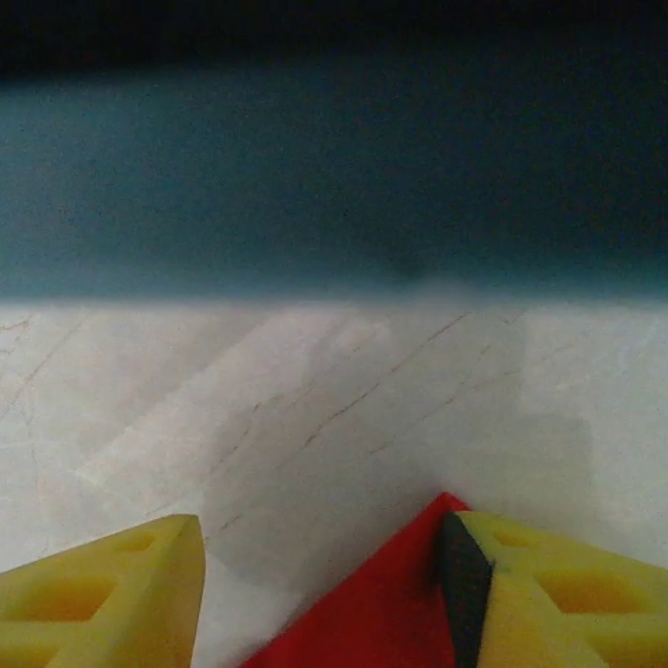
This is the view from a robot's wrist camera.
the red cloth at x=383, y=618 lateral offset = Right: 1.1 cm
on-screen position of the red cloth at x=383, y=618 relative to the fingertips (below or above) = Below
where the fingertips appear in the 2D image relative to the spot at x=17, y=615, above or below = Above
